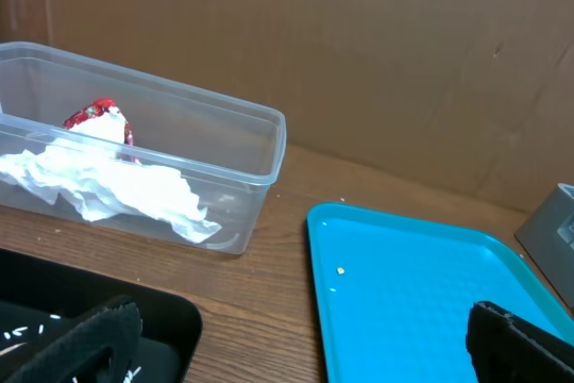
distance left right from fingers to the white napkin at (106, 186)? 17.7 cm left
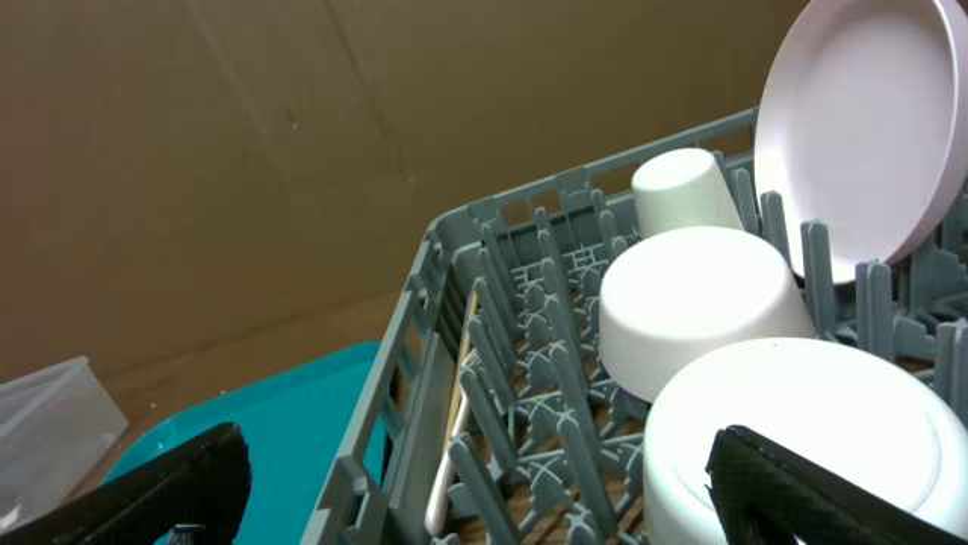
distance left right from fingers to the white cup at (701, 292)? 11.4 cm right
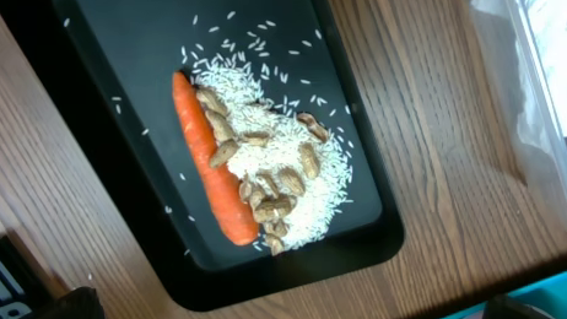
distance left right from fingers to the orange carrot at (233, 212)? 4.3 cm left
